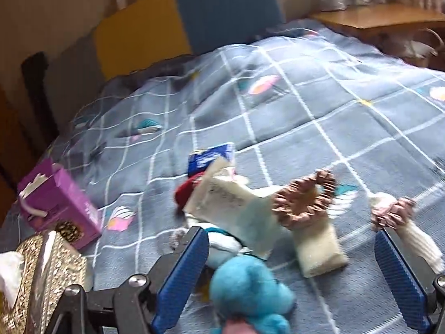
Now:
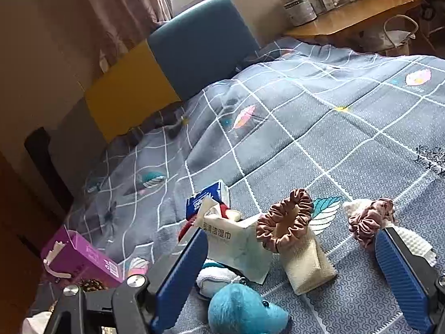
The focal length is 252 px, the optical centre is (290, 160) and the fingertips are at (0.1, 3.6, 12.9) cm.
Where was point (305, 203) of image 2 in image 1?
[330, 185]
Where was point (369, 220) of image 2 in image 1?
[395, 215]
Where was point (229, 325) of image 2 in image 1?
[241, 301]
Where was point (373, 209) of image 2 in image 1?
[399, 205]
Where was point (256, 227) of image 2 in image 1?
[273, 199]
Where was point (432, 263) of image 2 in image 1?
[441, 269]
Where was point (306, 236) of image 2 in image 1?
[324, 218]
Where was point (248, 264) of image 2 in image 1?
[255, 236]
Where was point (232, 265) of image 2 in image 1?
[236, 234]
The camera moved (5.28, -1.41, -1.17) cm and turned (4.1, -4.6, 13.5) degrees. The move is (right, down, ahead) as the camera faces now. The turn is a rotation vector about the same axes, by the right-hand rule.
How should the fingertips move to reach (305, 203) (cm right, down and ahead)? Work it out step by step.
In image 1: (330, 185)
Lens distortion: small
With the camera's turn undone = (330, 185) rotated by (-4.1, 4.6, -13.5) degrees = (358, 191)
Parallax in x = 358 - 305 = 53 px
Pixels from centre = 358 - 290 = 68 px
Depth = (focal length × move right - pixels from centre × move ahead) / parallax = (252 × 5.28 - 68 × (-1.17)) / 53 = (1330.56 - (-79.56)) / 53 = 1410.12 / 53 = 26.6 cm
Right of the camera = (x - centre x) × depth / focal length = (305 - 290) × 26.6 / 252 = 1.6 cm
Down from the camera = (y - centre y) × depth / focal length = (203 - 160) × 26.6 / 252 = 4.5 cm
From the fingertips = (right, down, depth) - fingertips = (1.6, 4.5, 26.6) - (0.1, 3.6, 12.9) = (1.5, 0.9, 13.7) cm
Between the fingers? no
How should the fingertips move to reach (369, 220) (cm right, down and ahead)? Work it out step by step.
In image 1: (395, 215)
Lens distortion: too large to triangulate
Depth by eye ≈ 21.2 cm
Right of the camera ≈ 7.0 cm
Down from the camera ≈ 5.4 cm
From the fingertips = (right, down, depth) - fingertips = (7.0, 5.4, 21.2) - (0.1, 3.6, 12.9) = (6.9, 1.8, 8.3) cm
Between the fingers? no
